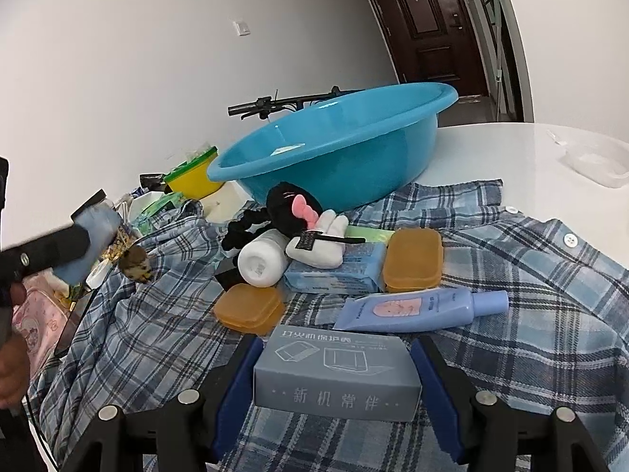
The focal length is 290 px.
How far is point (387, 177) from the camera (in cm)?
29.6
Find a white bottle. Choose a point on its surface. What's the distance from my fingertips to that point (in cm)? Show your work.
Where the fingertips would meet: at (336, 344), depth ≈ 12.9 cm
White bottle: at (262, 262), depth ≈ 22.5 cm
Forward = object depth − fingertip depth = 22.5 − 12.9 = 9.6 cm
Right of the fingertips ≈ -5.8 cm
Down from the fingertips ≈ -3.8 cm
Distance = √(forward² + right² + down²) = √(9.6² + (-5.8)² + (-3.8)²) = 11.8 cm
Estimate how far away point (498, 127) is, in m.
0.399
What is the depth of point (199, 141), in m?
0.975
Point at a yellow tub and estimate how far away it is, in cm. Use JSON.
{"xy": [190, 180], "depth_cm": 59.5}
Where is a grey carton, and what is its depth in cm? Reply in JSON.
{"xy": [336, 374], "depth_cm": 10.1}
